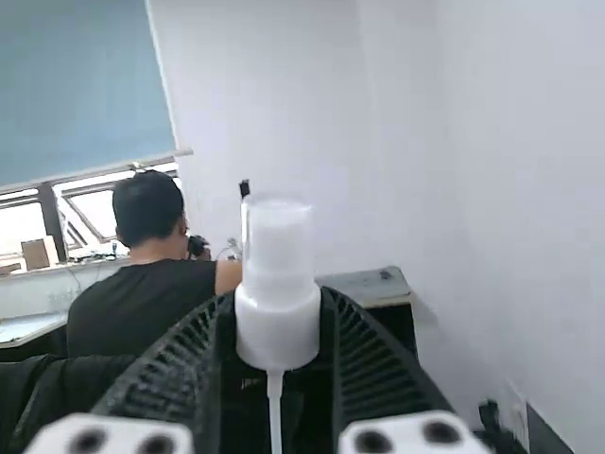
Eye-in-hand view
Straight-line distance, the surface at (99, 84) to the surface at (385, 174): 1.52 meters.
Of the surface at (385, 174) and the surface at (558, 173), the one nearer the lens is the surface at (558, 173).
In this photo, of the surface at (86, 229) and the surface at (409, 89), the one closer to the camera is the surface at (409, 89).
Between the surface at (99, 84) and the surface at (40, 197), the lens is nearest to the surface at (99, 84).
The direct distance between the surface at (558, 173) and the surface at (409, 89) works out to 0.76 meters.
